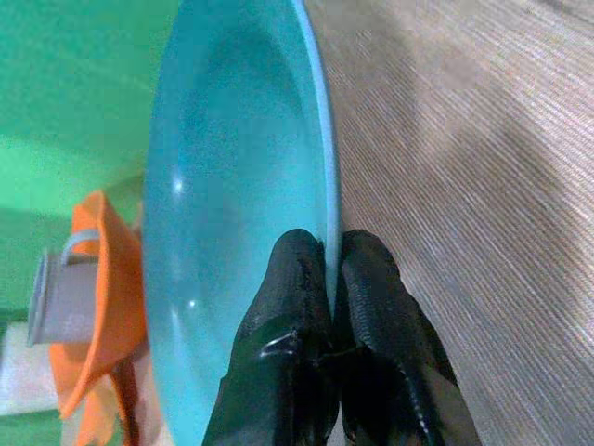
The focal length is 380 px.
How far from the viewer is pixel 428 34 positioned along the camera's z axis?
0.146 m

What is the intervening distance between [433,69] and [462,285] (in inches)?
3.19

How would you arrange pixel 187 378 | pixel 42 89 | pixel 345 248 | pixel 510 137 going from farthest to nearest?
1. pixel 42 89
2. pixel 187 378
3. pixel 510 137
4. pixel 345 248

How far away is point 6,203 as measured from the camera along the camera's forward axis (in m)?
0.331

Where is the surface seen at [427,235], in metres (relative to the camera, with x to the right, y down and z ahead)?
(0.046, 0.006, 0.133)

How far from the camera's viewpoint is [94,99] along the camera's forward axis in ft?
0.949

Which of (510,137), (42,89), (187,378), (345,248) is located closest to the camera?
(345,248)

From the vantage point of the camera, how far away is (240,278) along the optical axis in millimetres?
172

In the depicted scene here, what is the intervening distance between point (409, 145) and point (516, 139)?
0.040 m

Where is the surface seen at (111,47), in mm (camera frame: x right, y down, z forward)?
(-132, -121, 266)

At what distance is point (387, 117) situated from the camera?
156 mm

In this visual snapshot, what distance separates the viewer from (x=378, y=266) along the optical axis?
0.072 meters

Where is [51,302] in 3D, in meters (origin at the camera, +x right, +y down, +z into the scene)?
(-0.199, 0.068, 0.303)

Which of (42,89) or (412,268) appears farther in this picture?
(42,89)

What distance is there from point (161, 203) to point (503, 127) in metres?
0.194

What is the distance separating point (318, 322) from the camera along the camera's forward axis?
6.4 centimetres

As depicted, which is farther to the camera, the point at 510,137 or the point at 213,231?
the point at 213,231

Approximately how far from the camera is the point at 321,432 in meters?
0.063

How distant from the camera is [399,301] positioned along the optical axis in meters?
0.067

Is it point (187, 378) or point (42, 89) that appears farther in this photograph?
point (42, 89)

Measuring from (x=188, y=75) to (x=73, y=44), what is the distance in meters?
0.131

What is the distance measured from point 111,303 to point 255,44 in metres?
0.206
